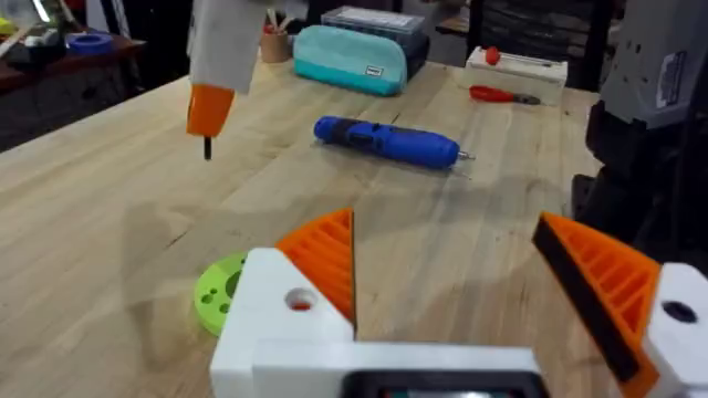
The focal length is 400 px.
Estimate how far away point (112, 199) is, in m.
0.47
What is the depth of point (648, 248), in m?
0.36
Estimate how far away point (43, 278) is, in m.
0.37
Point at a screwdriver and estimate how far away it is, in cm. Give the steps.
Position in the image: (386, 140)
Endpoints: (314, 129), (469, 157)
Apparent size = √((469 − 314)² + (157 − 129)²) = 158 px
Physical size ≈ 22.7 cm
Distance from the camera = focal length × physical size ÷ apparent size = 400 × 22.7 ÷ 158 = 57.5 cm
